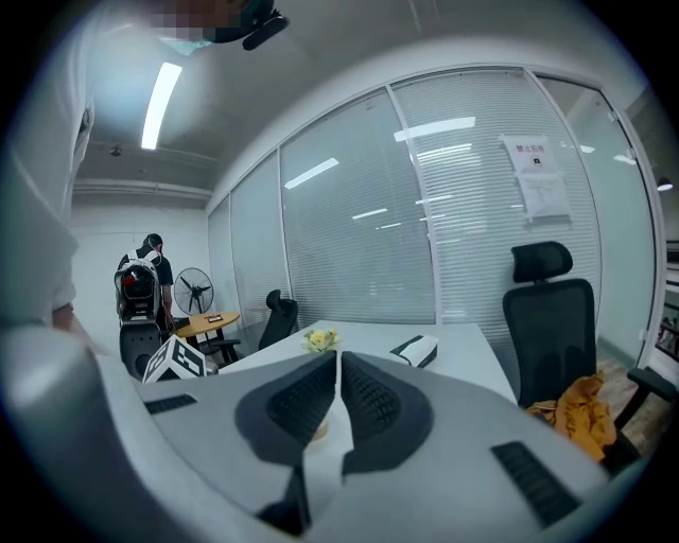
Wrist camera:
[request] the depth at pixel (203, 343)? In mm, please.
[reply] 1804mm
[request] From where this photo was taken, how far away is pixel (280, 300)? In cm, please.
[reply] 111.1cm
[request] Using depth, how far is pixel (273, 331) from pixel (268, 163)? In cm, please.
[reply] 160.3cm
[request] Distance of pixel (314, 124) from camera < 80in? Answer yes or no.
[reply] yes
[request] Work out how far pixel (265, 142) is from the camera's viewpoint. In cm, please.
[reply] 139.7cm
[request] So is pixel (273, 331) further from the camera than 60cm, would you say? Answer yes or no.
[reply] yes
